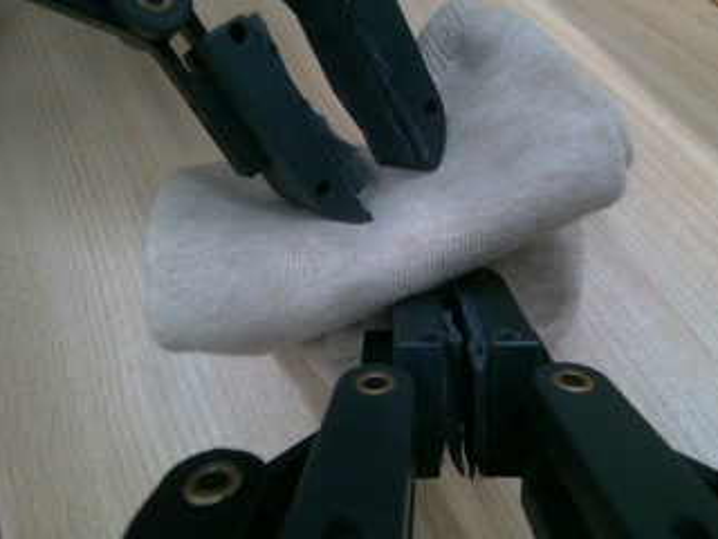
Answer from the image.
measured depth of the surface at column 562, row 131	7.9 centimeters.
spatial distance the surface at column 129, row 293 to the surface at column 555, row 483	11.6 centimeters.
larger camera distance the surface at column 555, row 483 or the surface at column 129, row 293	The surface at column 129, row 293.
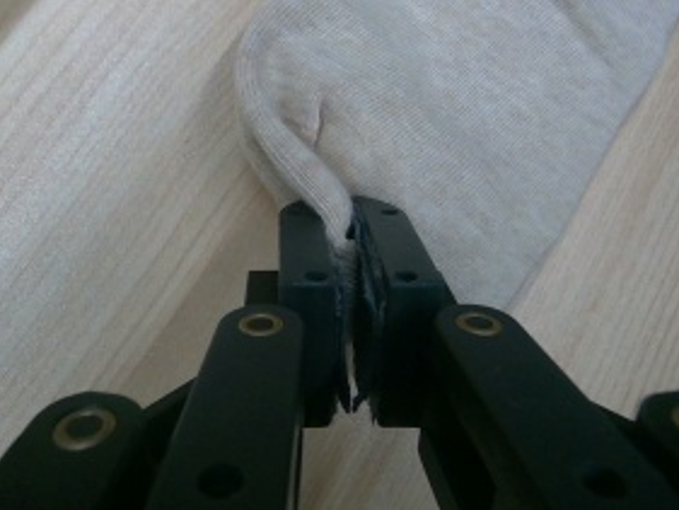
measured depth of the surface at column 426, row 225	11.9 centimeters.
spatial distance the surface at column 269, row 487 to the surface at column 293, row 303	3.3 centimeters.
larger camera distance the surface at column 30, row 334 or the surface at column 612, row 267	The surface at column 612, row 267.
